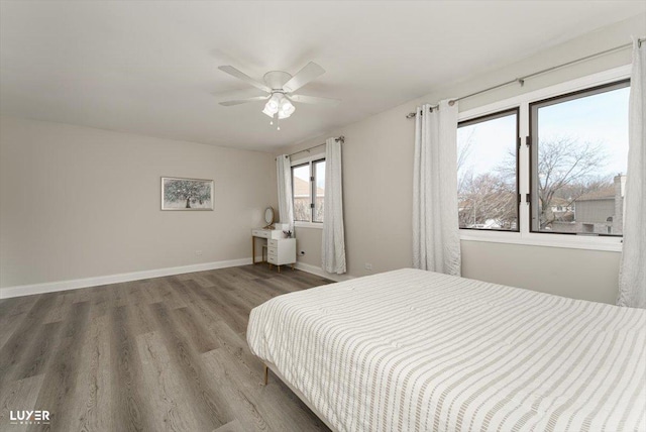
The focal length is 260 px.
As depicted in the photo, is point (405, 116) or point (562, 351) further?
point (405, 116)

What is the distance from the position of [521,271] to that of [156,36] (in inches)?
144

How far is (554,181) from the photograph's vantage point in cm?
232

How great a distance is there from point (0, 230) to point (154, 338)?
10.5ft

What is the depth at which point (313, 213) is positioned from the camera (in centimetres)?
514

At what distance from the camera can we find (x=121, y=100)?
3156 mm

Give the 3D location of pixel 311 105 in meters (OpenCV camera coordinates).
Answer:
(-0.15, -1.44, 3.42)

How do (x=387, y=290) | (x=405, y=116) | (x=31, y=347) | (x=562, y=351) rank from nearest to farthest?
(x=562, y=351), (x=387, y=290), (x=31, y=347), (x=405, y=116)

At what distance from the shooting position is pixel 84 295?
3689 mm

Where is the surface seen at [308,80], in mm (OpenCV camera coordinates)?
(-124, -1146, 2213)

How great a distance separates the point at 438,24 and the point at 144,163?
4790 millimetres

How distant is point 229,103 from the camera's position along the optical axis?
8.73ft

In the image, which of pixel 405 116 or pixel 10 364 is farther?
pixel 405 116

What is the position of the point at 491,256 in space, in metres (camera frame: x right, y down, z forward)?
(1.68, 0.41, 2.61)

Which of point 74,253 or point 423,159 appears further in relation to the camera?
point 74,253

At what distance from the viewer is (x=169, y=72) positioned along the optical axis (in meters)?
2.54

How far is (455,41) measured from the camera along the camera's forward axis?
2164 mm

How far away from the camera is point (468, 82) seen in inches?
109

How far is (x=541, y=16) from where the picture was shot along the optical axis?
189 centimetres

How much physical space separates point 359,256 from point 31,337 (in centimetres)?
368

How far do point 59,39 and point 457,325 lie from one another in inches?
134

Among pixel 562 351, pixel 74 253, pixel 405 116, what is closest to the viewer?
pixel 562 351

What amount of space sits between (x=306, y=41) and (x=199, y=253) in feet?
14.4
